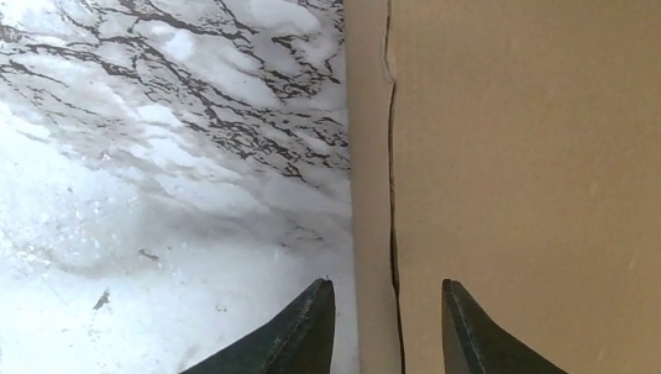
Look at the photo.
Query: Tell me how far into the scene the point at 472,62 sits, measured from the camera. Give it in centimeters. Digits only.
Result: 18
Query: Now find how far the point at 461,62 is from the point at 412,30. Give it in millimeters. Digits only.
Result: 20
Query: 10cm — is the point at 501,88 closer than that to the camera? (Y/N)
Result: N
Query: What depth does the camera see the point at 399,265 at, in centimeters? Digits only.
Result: 19
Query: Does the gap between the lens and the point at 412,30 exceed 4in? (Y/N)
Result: Y
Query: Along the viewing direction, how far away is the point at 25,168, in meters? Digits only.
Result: 0.16
